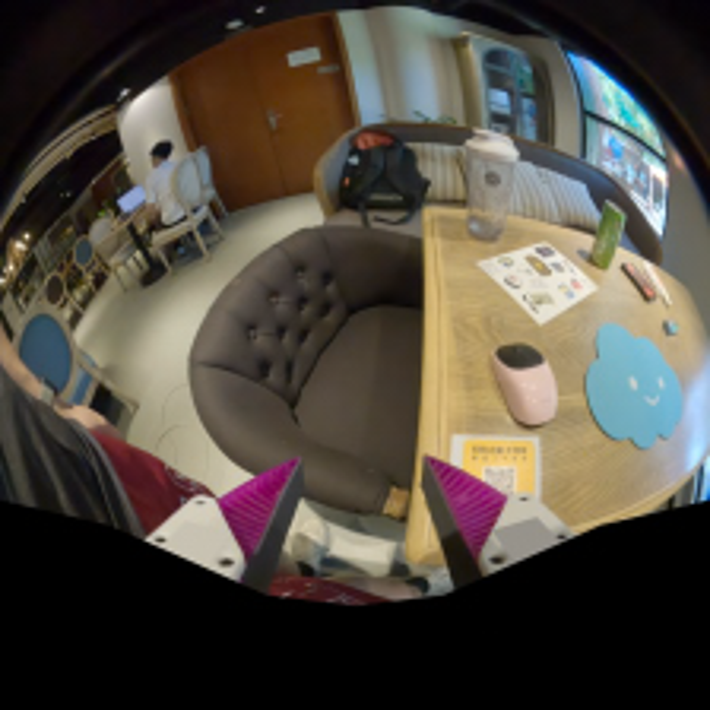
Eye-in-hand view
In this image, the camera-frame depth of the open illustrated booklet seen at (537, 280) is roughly 372mm.
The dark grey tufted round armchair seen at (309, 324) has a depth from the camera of 663mm.
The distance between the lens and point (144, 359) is 1446mm.
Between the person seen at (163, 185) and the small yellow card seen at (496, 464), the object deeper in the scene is the person.
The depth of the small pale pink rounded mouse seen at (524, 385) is 245mm.
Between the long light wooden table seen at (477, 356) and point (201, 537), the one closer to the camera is point (201, 537).
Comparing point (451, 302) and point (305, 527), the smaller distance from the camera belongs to point (451, 302).
